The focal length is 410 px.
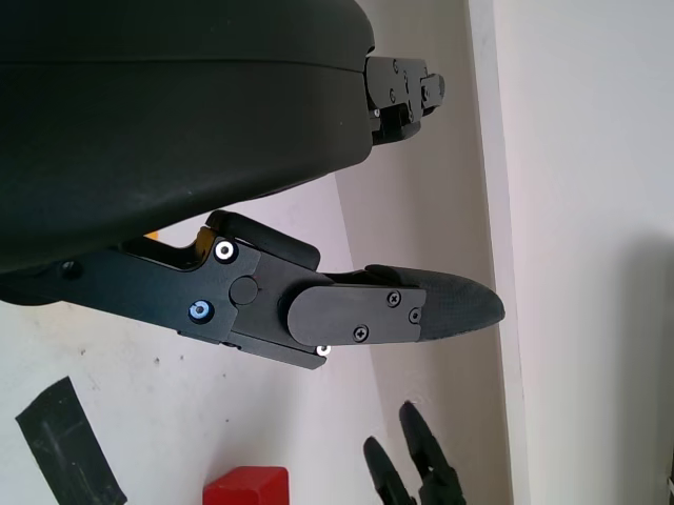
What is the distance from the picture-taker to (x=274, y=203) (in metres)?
0.45

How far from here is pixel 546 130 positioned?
0.60 metres

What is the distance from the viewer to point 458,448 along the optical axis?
0.82 metres

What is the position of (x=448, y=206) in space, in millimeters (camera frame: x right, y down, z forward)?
(174, -66, 648)

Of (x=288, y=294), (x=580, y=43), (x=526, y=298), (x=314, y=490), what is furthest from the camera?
(x=526, y=298)

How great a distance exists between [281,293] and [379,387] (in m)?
0.74

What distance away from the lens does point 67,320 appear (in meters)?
0.20

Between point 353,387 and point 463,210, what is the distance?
31.9cm

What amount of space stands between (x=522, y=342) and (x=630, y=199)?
0.29m

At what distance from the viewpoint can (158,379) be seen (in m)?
0.25

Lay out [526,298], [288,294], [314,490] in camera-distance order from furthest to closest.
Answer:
[526,298] > [314,490] > [288,294]

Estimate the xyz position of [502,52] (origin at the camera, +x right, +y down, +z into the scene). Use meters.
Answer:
(0.229, -0.272, 0.566)

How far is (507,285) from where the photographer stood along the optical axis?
0.68 metres

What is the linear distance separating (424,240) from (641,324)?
400 mm

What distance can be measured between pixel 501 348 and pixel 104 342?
67.0 centimetres

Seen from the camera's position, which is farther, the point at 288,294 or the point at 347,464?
the point at 347,464

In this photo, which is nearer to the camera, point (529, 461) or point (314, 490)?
point (314, 490)

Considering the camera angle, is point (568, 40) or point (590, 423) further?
point (590, 423)

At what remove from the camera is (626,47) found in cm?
54.8

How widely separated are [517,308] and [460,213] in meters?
0.20

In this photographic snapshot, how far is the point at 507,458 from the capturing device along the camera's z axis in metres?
0.81

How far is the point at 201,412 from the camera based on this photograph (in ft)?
0.94

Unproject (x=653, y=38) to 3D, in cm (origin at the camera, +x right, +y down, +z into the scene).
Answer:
(41.7, -27.7, 54.0)
